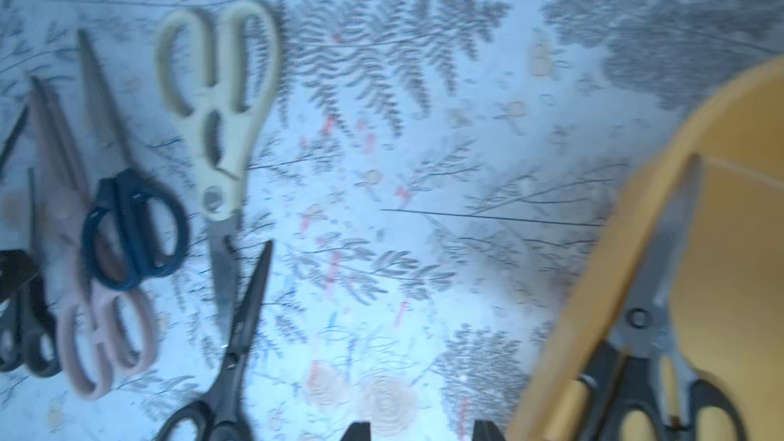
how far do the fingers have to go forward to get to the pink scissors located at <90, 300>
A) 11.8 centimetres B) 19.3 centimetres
A
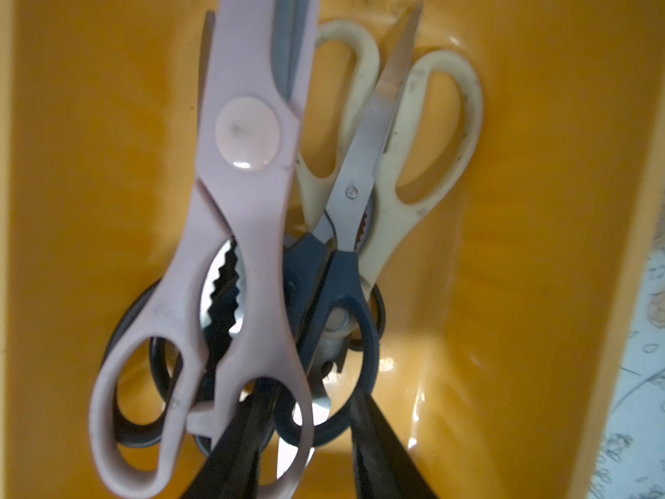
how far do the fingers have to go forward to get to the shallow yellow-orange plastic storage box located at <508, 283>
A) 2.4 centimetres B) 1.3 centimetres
A
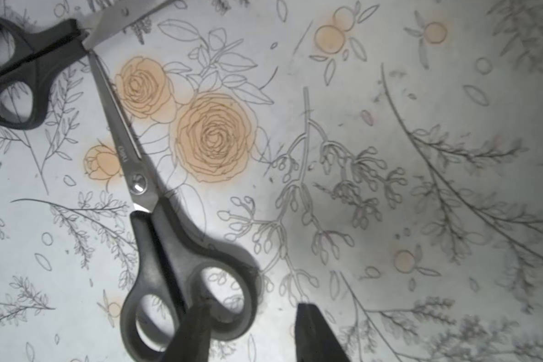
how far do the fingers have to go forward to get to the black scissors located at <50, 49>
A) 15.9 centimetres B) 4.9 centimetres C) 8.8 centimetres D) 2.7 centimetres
C
